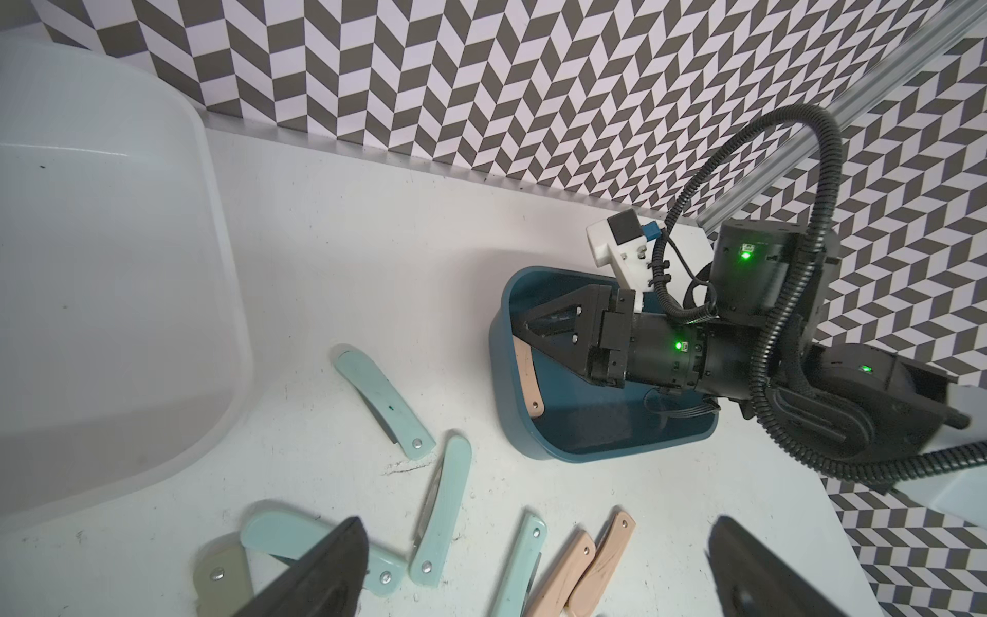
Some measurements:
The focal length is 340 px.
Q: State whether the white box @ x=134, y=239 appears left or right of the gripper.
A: Left
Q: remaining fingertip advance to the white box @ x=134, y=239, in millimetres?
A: 168 millimetres
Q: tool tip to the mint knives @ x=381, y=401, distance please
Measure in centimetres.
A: 19.9 centimetres
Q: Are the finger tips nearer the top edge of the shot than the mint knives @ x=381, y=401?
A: No
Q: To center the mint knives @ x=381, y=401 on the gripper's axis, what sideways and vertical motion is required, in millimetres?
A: Left: 108 millimetres, down: 76 millimetres
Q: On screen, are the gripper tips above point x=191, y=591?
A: Yes
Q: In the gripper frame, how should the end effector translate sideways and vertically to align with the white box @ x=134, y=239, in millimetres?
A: Left: 259 millimetres, up: 35 millimetres
